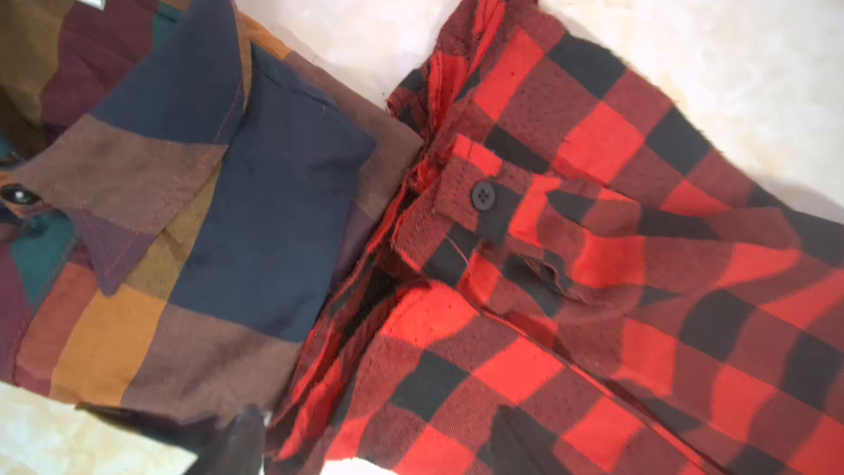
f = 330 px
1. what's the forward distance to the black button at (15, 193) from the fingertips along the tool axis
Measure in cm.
7.5 centimetres
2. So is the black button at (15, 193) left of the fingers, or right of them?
left
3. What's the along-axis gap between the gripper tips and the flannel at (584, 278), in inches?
3.4 inches
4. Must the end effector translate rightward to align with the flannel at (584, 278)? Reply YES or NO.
YES
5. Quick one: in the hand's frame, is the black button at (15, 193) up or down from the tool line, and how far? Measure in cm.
up 4.0 centimetres
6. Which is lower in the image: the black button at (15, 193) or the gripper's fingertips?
the gripper's fingertips
